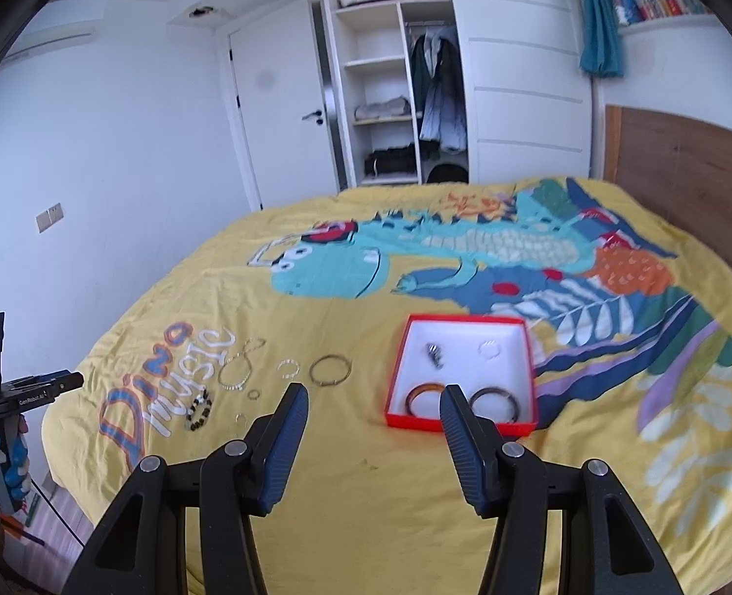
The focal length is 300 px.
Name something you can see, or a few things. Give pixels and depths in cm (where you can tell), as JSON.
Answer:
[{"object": "orange bangle", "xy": [422, 394]}, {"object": "dark bangle", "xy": [495, 401]}, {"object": "open wardrobe", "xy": [392, 87], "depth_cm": 171.8}, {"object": "thin bangle", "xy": [330, 369]}, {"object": "red-rimmed white box", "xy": [397, 366], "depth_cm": 44.3}, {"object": "beaded bracelet", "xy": [199, 410]}]

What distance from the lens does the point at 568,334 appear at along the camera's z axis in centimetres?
45.0

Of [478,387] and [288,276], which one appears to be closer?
[478,387]

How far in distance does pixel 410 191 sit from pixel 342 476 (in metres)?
1.15

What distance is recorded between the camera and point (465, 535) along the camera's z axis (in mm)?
244

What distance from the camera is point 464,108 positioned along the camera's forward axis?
4.342 feet

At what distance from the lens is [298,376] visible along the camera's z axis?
49.7cm

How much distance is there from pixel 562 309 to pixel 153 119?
2.32 meters

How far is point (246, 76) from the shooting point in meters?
1.83

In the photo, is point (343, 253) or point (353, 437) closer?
point (353, 437)

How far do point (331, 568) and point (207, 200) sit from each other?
2.37 metres

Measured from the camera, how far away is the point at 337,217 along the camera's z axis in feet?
3.64

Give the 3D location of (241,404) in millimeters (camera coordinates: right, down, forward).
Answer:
(-210, 177, 454)

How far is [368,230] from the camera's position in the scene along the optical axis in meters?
0.95

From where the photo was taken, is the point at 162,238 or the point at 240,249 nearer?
the point at 240,249

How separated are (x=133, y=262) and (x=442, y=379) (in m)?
1.83

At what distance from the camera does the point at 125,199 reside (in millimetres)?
1292

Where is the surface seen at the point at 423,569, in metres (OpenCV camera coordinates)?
(0.059, 0.287, 0.219)
